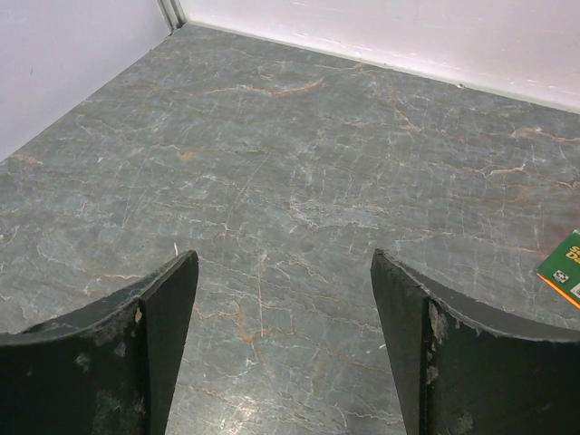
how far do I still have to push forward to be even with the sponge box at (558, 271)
That'd be 6.2 centimetres.
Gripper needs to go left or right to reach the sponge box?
Right!
